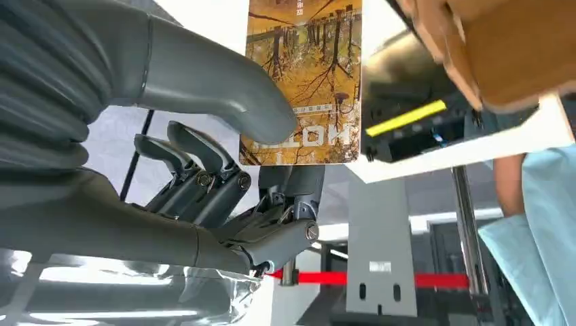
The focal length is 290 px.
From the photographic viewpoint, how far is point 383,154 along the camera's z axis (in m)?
0.393

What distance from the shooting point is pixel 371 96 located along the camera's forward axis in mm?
293

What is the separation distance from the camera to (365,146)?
32.0 centimetres

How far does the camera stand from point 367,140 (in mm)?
312

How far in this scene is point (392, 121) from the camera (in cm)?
27.7
